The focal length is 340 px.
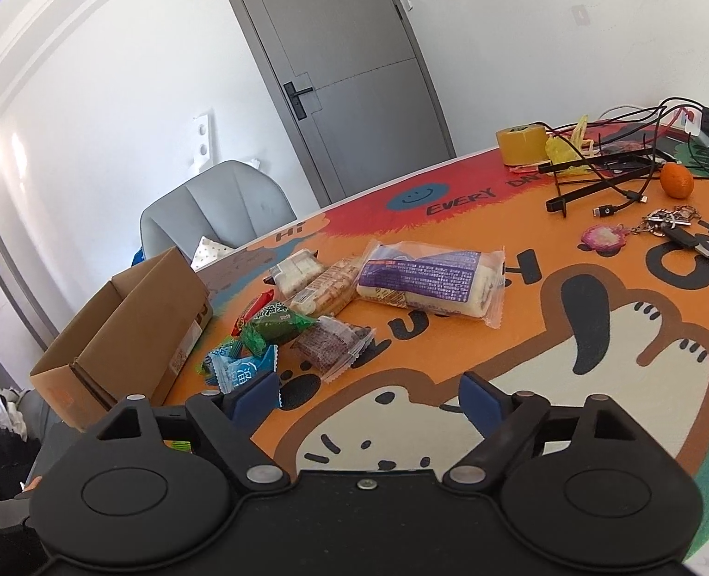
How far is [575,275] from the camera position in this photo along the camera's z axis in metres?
0.222

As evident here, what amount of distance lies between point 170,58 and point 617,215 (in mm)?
2175

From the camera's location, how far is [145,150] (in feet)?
5.556

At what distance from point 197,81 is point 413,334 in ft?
6.592

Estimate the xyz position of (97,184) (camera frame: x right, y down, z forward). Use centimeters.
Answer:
(-169.3, -68.4, 173.0)

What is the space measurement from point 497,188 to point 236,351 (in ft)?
1.177

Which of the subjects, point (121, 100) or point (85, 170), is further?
point (85, 170)

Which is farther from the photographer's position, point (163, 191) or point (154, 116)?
point (163, 191)

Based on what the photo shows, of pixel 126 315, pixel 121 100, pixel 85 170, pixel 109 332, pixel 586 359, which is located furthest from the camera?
pixel 85 170

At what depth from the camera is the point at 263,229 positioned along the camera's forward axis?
1028mm

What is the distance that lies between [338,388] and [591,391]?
6.35 inches

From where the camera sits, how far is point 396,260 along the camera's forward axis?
262 millimetres

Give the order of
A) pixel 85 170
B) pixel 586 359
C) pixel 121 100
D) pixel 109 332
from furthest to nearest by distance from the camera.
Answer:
pixel 85 170 > pixel 121 100 > pixel 109 332 > pixel 586 359

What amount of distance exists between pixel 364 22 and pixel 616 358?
6.636ft

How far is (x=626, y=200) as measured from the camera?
267mm

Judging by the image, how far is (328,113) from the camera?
1.747m

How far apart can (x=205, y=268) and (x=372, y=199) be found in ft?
1.084

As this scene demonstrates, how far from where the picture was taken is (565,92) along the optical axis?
0.703 m

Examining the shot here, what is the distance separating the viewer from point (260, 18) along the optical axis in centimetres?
141.8

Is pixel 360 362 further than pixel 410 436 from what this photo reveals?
Yes

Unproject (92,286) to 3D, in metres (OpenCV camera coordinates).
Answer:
(-1.991, -0.019, 2.067)

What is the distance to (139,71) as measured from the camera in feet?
4.741

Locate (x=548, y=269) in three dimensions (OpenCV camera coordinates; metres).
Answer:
(0.153, -0.015, 0.242)
